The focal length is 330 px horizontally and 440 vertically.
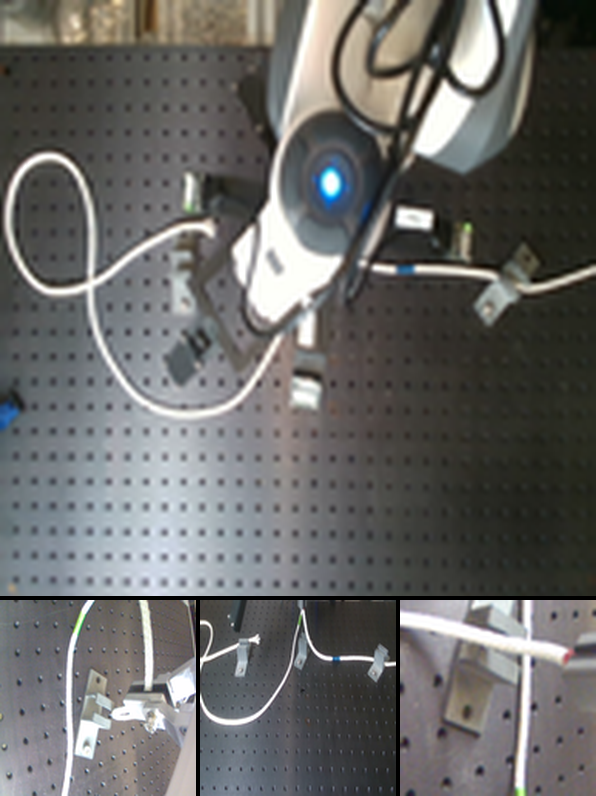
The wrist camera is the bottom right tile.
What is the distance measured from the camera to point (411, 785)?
0.590 feet

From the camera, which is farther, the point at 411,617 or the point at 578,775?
the point at 578,775

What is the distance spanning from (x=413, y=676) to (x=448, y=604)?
0.122 feet

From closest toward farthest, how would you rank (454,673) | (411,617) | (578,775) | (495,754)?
1. (411,617)
2. (454,673)
3. (495,754)
4. (578,775)

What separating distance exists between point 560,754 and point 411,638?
0.428 feet

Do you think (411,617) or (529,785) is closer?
(411,617)

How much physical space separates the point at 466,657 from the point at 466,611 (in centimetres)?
2.3

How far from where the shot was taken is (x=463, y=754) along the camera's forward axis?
0.650ft

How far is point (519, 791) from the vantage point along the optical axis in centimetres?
21.8

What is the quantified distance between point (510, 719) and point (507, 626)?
56 mm

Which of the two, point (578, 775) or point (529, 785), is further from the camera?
point (578, 775)

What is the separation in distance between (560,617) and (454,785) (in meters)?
0.118

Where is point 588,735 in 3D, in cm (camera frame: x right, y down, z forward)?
(7.4, 2.4, 26.2)

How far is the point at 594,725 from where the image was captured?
10.46 inches

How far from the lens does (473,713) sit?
0.196 metres

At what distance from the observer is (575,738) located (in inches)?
9.97

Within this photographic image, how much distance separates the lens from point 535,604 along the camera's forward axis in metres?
0.222

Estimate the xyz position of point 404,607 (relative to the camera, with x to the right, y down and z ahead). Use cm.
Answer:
(-5.1, -3.7, 17.1)

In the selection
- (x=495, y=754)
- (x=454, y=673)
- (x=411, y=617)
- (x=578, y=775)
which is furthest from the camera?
(x=578, y=775)

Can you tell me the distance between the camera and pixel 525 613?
0.212 metres

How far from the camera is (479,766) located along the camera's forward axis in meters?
0.210

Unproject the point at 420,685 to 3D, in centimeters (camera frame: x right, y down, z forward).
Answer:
(-4.3, -0.5, 18.0)
